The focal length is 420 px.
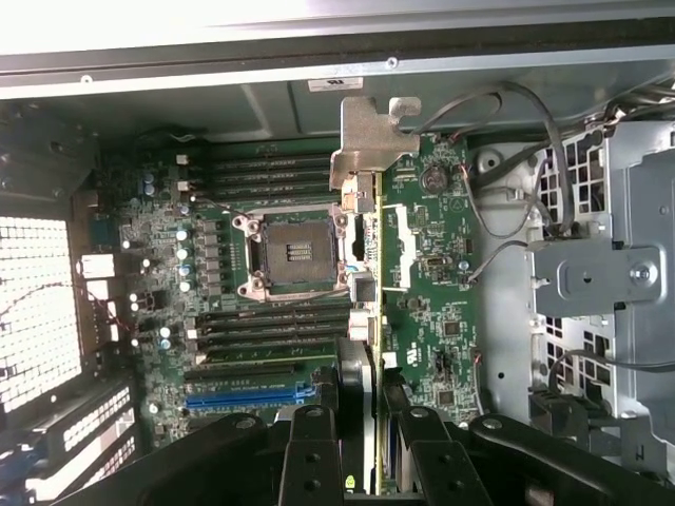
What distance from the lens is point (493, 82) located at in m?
0.235

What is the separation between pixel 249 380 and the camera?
340 millimetres

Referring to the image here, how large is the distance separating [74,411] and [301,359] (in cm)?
16.0

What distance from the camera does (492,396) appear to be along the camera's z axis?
0.362 meters

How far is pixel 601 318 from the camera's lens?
278mm

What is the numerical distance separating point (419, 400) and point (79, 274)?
0.929 feet

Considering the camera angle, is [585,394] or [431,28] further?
[585,394]

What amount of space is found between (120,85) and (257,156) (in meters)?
0.153

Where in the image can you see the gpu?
(373, 148)

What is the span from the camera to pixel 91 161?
0.935 ft

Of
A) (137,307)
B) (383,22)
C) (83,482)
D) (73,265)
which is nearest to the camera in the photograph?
(383,22)

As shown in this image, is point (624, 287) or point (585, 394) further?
point (585, 394)

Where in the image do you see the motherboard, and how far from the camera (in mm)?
(444,316), 344 mm

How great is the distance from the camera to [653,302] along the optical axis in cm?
26.8

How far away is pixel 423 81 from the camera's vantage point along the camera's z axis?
0.750 feet

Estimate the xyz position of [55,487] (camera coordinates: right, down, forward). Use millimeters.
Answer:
(-164, 134, 239)

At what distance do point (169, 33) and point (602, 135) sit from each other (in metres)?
0.263

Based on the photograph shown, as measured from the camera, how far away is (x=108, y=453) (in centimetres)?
29.4

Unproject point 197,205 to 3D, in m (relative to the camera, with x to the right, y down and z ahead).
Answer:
(-0.112, -0.043, 0.334)
